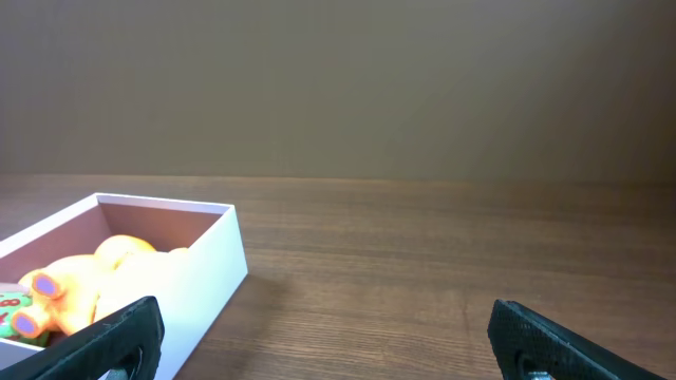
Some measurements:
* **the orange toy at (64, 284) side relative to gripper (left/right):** Left
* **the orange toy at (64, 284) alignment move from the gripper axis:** 22.0 centimetres to the left, 11.4 centimetres down
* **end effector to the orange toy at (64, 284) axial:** 14.4 centimetres
